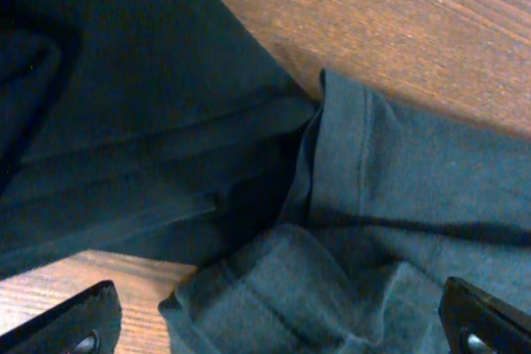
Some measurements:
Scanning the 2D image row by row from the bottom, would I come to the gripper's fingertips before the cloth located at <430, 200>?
Yes.
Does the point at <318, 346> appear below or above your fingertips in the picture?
Below.
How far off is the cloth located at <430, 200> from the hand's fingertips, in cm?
9.6 cm.
